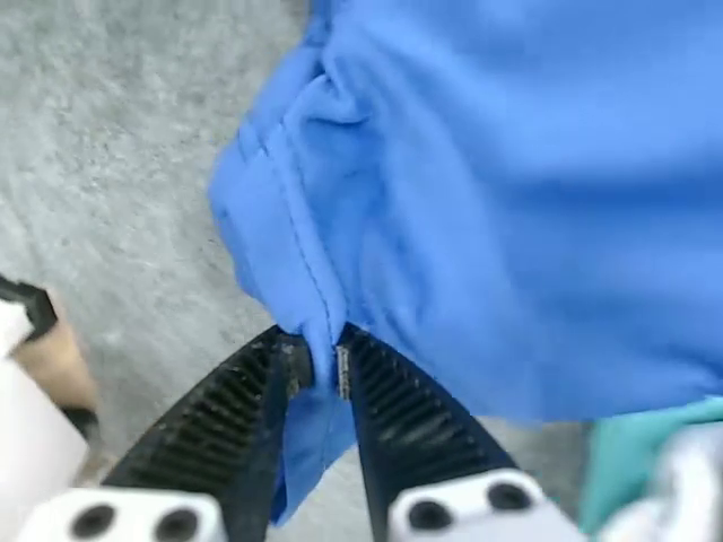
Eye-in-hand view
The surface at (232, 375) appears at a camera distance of 0.108 meters.
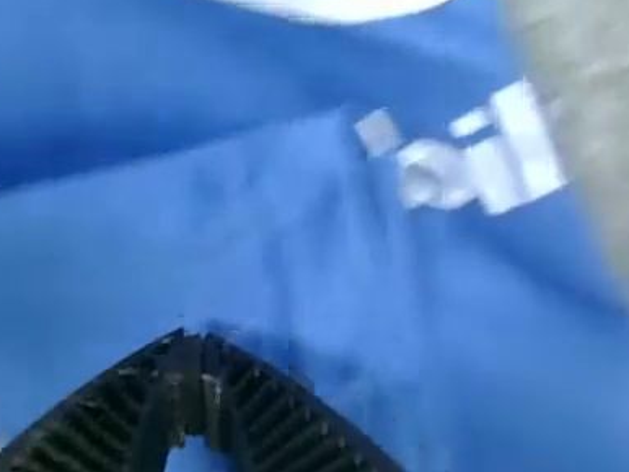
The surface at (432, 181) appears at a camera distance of 0.137 meters.
